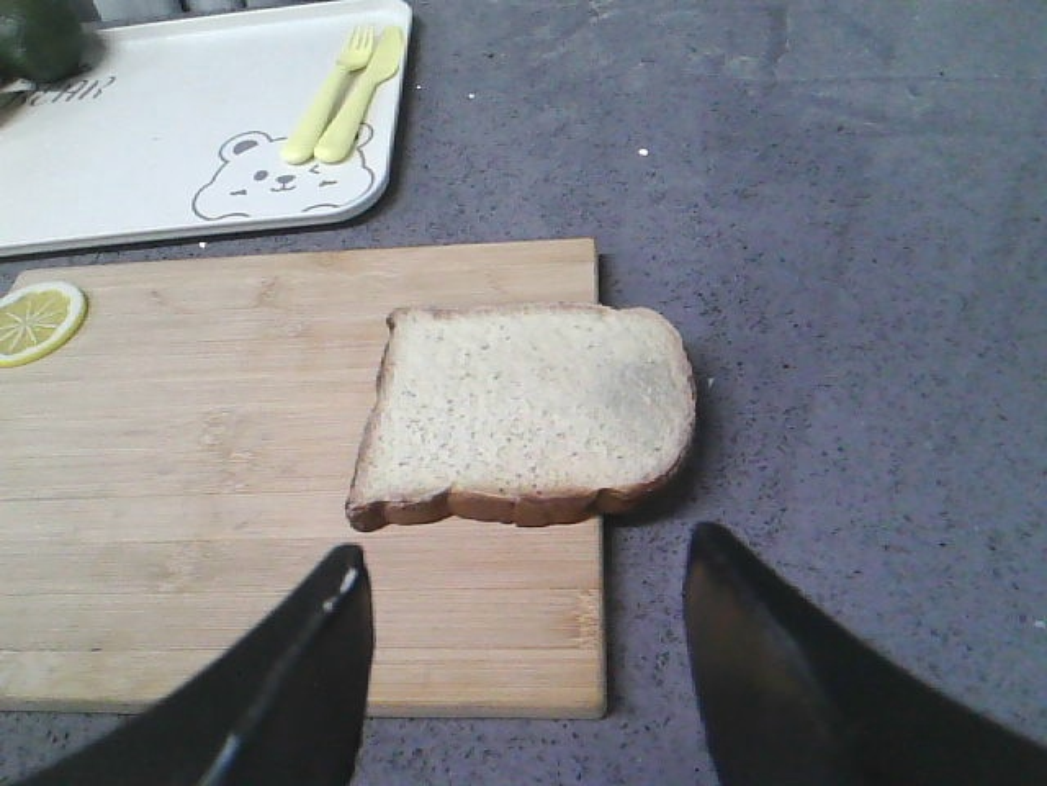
**Question:** the bread at (540,413) how wide
Measure in centimeters. A rough figure will do. Answer in JSON.
**Answer:** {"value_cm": 14}

**Question:** How much distance lies between the bread at (540,413) and the white tray at (157,146), point to point? Measure in centimeters. A rough figure will do. Answer in JSON.
**Answer:** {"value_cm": 38}

**Question:** Is the bread at (540,413) nearer the camera than the white tray at (157,146), or is it the reverse? Answer in JSON.
**Answer:** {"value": "bread"}

